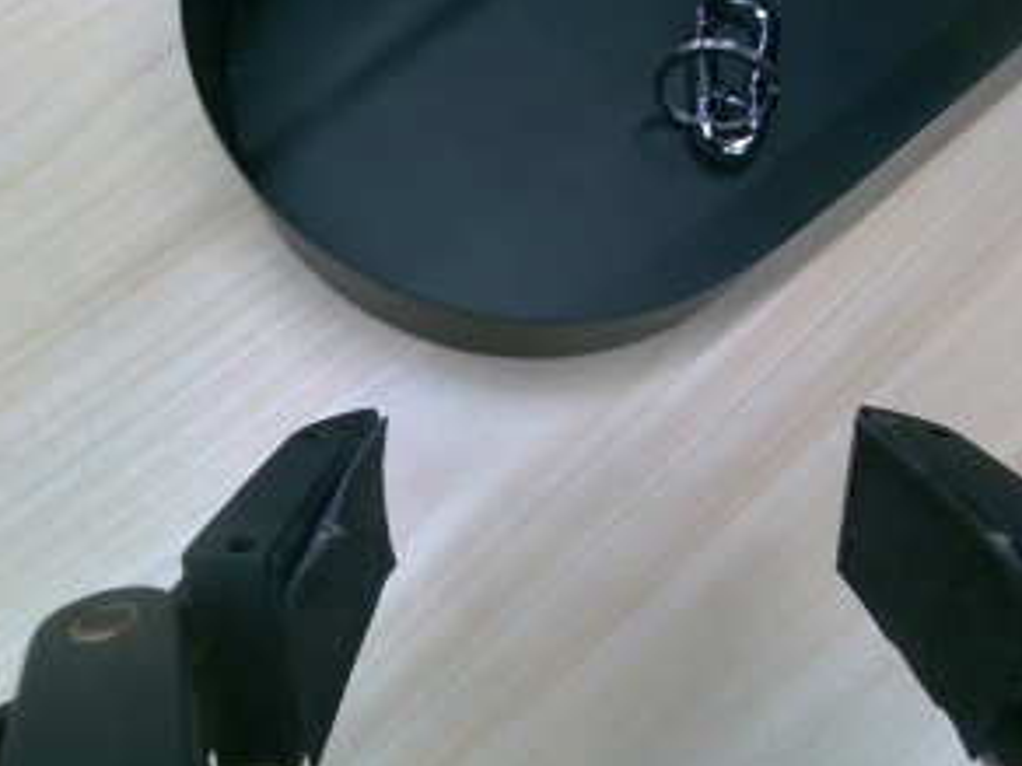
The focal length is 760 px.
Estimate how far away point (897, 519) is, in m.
0.09
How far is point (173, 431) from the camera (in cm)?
17.1
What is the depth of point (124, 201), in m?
0.18
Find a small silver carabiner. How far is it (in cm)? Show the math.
Position in the image: (736, 33)
Edge pixels: (676, 51), (776, 101)
Apparent size = √((776 − 676)² + (101 − 51)²) = 112 px
Physical size ≈ 2.9 cm
Distance = focal length × physical size / apparent size = 760 × 2.9 / 112 = 19.7 cm
